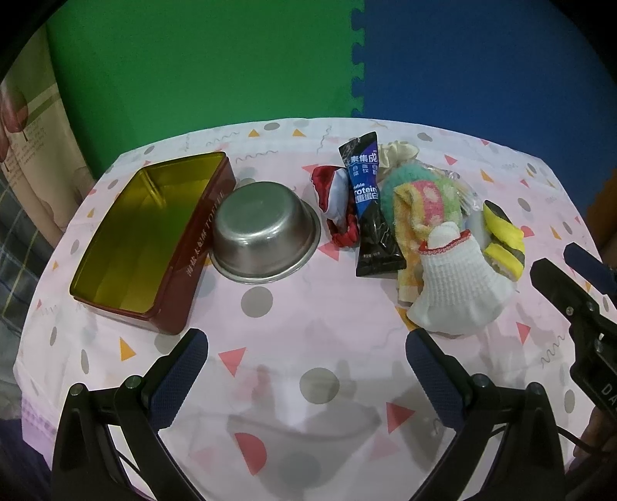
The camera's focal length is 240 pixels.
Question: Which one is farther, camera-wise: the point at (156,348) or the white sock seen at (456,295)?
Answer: point at (156,348)

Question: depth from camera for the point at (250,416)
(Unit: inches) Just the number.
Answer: 6.4

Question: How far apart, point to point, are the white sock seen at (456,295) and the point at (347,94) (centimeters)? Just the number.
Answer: 42.5

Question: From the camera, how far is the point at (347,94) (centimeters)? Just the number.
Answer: 38.5

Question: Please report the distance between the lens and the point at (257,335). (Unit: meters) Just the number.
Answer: 0.203

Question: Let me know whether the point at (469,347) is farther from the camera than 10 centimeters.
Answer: Yes.

